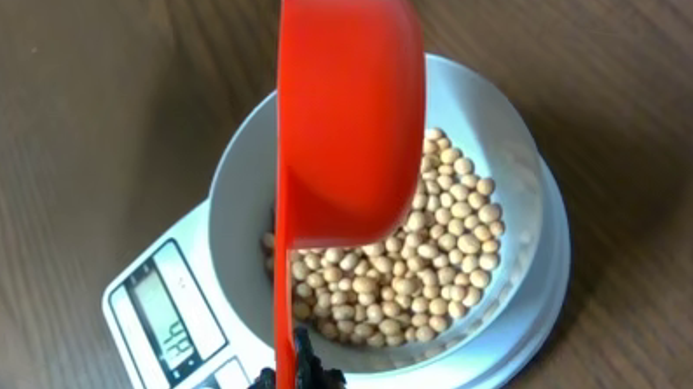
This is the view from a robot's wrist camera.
> Is the bowl at pixel (233, 201) more distant from the camera than 15 centimeters?
(A) No
(B) Yes
B
> I want to know how far the bowl at pixel (233, 201) is from the beans at pixel (426, 264).
(A) 7.9 centimeters
(B) 21.4 centimeters
(C) 4.8 centimeters
(D) 13.0 centimeters
A
> Check whether the distance from the camera to the beans at pixel (426, 264) is below 10 centimeters.
(A) Yes
(B) No
B
> How far does the camera sit from pixel (524, 110)?
(A) 48.8 centimeters
(B) 28.3 centimeters
B
> Identify the one closer to the camera: pixel (63, 318) or pixel (365, 370).
(A) pixel (365, 370)
(B) pixel (63, 318)
A
